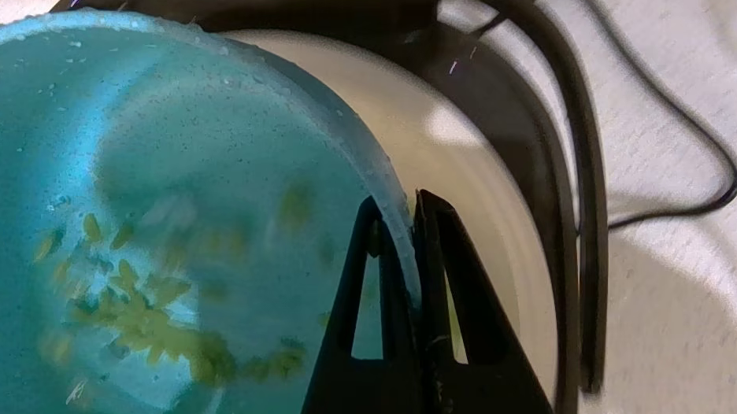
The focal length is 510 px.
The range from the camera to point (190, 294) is 0.15 m.
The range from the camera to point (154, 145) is 0.14 m.
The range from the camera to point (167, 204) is 0.15 m.
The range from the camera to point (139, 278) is 0.15 m.
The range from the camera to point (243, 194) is 0.15 m.
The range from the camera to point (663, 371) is 0.32 m.
